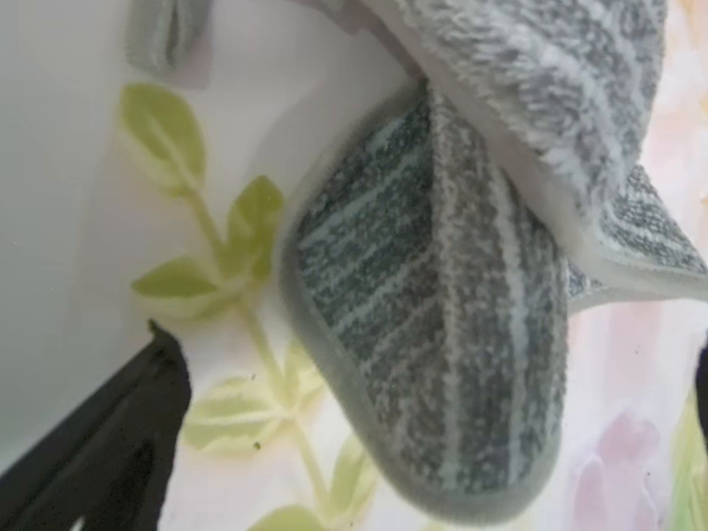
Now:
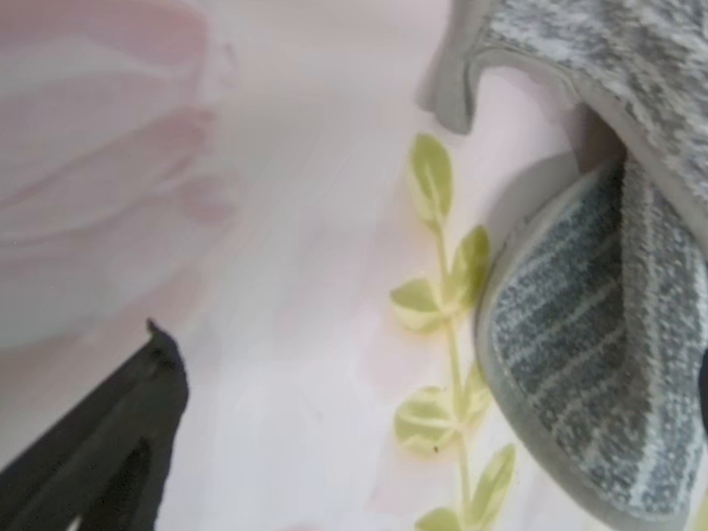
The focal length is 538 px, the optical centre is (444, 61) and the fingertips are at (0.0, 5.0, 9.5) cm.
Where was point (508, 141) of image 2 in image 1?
[280, 66]
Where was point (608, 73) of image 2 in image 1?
out of view
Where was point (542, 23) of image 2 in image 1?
out of view
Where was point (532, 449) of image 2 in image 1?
[358, 428]
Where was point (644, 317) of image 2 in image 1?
[440, 251]
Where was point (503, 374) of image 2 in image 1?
[329, 344]
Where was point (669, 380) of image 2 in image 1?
[466, 327]
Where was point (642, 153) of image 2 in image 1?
[407, 41]
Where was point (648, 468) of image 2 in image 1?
[453, 442]
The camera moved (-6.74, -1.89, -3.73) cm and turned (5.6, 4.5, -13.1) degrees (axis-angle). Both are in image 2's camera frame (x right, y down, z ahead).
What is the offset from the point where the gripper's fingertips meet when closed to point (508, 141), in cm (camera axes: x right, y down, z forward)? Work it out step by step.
Same point in image 1: (280, 66)
Lens distortion: small
With the camera's turn undone = (280, 66) rotated by (-5.6, -4.5, 13.1) degrees = (230, 76)
Disparity in x = 230 - 508 = -278 px
Pixels from centre = 230 - 444 = -214 px
Depth = (focal length · move right - pixels from centre · move ahead) / disparity = (538 · (-6.74) - (-214) · (-3.73)) / (-278) = (-3626.12 - 798.22) / (-278) = -4424.34 / (-278) = 15.9 cm
Right of the camera ≈ 1.9 cm
Down from the camera ≈ 2.2 cm
Offset = (right, down, depth) - fingertips = (1.9, 2.2, 15.9) - (0.0, 5.0, 9.5) = (1.9, -2.8, 6.4) cm
Between the fingers? no
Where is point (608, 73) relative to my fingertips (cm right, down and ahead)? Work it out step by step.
Same point in image 1: out of view, so can't triangulate
Estimated depth ≈ 14.6 cm
Right of the camera = (x - centre x) · depth / focal length = (608 - 444) · 14.6 / 538 = 4.5 cm
Down from the camera = (y - centre y) · depth / focal length = (73 - 61) · 14.6 / 538 = 0.3 cm
Offset = (right, down, depth) - fingertips = (4.5, 0.3, 14.6) - (0.0, 5.0, 9.5) = (4.5, -4.7, 5.1) cm
Between the fingers? no
